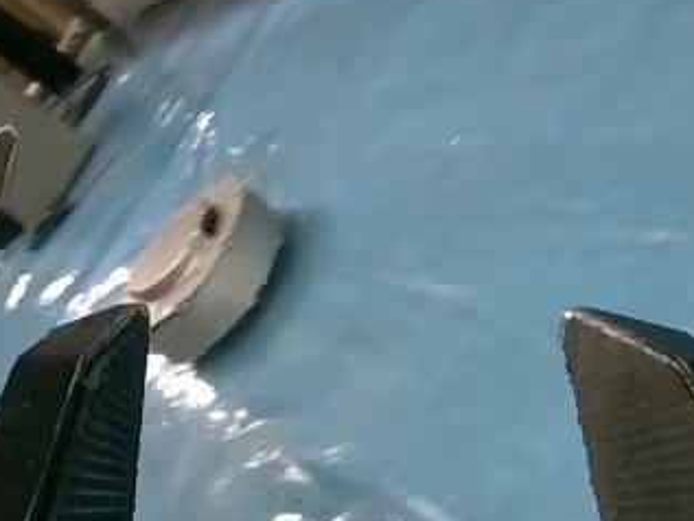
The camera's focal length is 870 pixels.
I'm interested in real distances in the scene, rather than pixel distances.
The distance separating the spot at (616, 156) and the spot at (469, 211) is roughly 6 cm.
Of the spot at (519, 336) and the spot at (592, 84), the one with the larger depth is the spot at (592, 84).
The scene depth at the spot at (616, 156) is 28 cm.
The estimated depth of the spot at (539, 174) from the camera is 31 cm.
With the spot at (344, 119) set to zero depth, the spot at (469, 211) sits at -14 cm.
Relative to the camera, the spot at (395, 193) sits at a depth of 38 cm.
